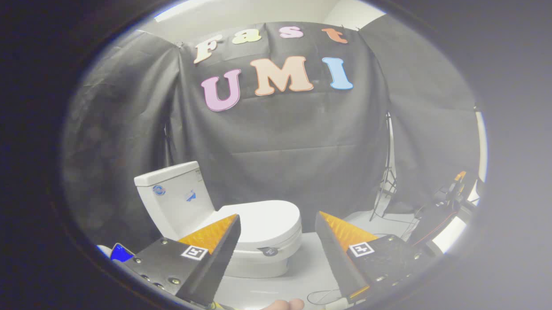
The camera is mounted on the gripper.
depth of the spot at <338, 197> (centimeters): 86.7
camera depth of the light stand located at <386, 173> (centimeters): 88.2
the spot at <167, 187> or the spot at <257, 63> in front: spot at <167, 187>
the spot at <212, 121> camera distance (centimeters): 89.7
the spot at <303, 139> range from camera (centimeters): 84.6
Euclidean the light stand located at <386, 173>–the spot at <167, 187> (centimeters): 136.4
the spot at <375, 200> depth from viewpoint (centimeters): 95.6
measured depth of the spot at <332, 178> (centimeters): 84.6
